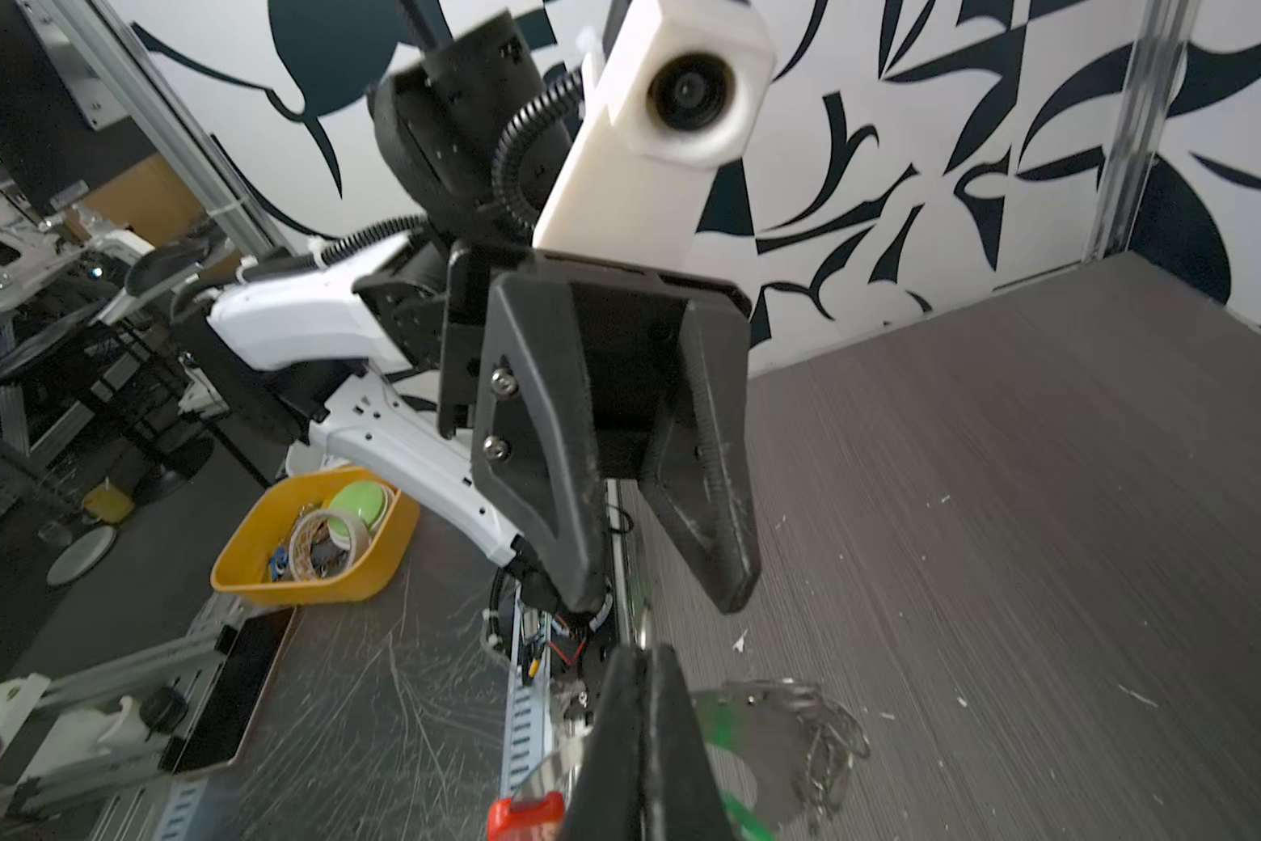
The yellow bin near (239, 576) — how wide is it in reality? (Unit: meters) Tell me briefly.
About 0.251 m across.
